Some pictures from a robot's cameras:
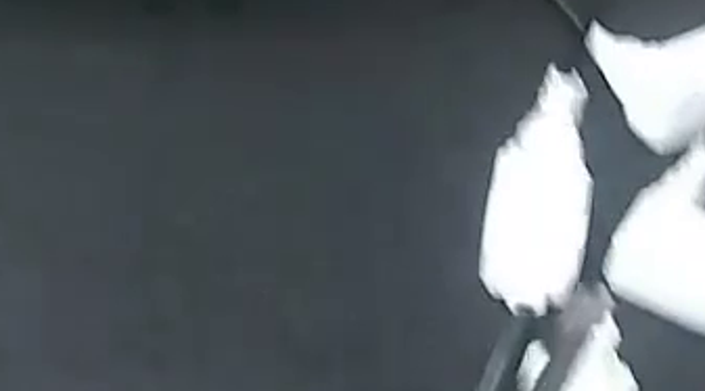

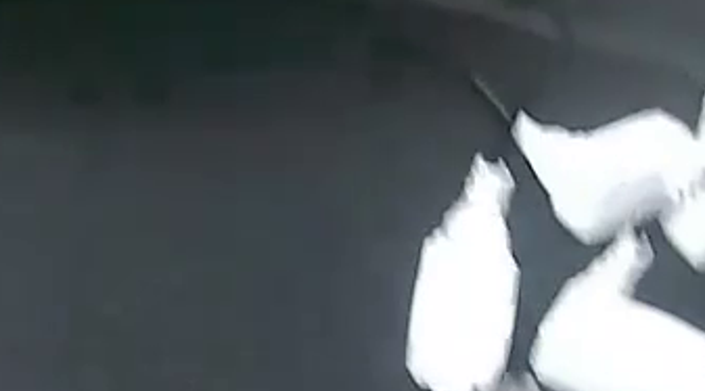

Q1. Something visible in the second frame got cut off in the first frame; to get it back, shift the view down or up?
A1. Up

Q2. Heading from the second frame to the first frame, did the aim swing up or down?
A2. Down

